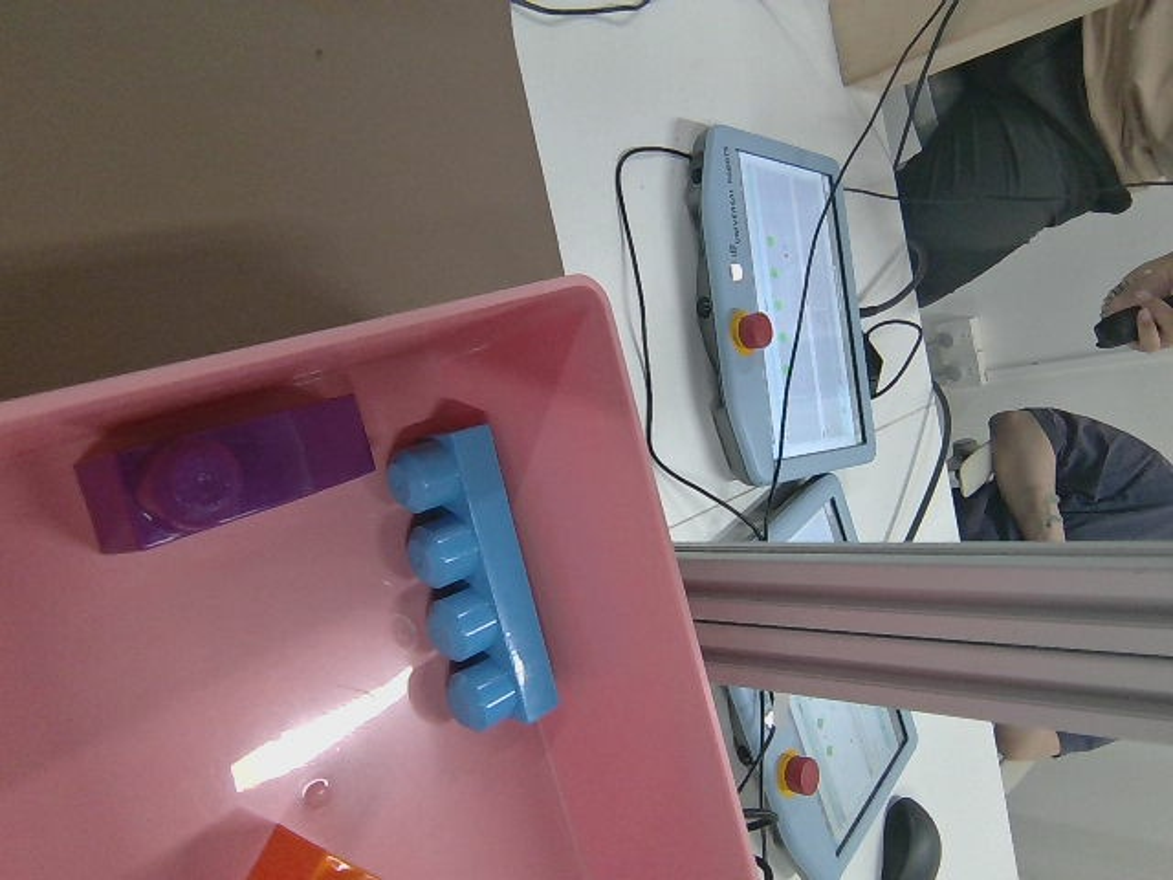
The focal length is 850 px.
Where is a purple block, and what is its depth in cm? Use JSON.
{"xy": [153, 494], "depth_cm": 24.1}
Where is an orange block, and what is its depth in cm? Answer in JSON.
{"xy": [286, 847], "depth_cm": 29.4}
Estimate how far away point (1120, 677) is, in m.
0.281
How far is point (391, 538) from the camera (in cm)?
35.5
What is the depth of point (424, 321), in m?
0.256
